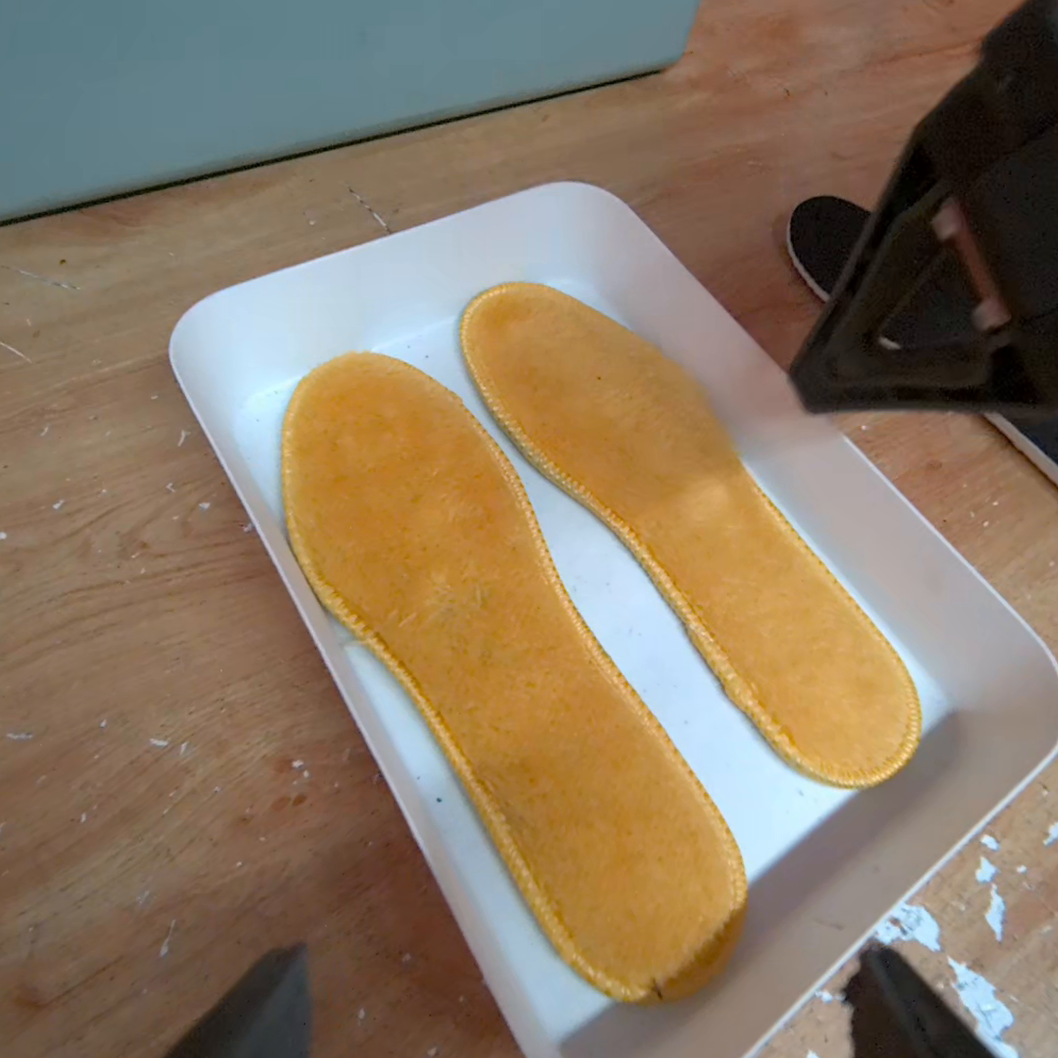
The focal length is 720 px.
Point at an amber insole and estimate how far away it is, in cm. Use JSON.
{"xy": [598, 407], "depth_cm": 28.1}
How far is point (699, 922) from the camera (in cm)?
19.9
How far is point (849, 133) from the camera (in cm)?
41.9
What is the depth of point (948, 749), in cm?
23.8
